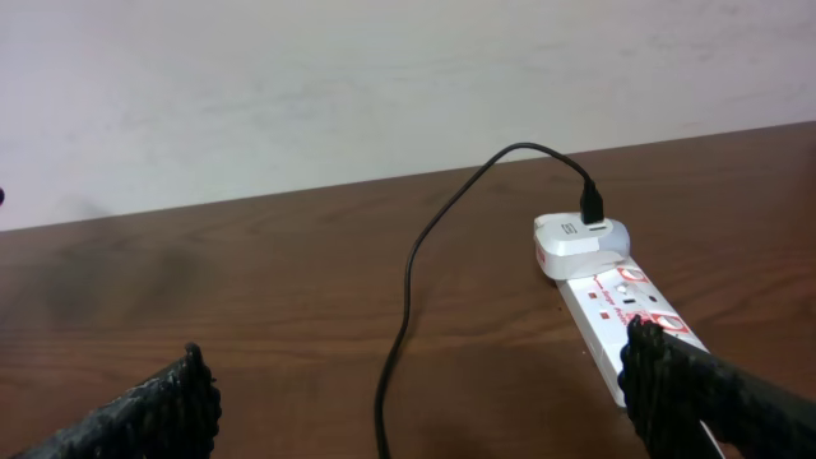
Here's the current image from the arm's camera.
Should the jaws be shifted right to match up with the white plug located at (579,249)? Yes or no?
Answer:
Yes
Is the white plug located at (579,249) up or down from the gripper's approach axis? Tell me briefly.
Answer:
It's down in the gripper's frame.
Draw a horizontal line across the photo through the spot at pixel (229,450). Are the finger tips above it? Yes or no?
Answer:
Yes.
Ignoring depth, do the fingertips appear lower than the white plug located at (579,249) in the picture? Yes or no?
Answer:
Yes.
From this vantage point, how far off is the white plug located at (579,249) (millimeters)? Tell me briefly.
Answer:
Roughly 321 mm.
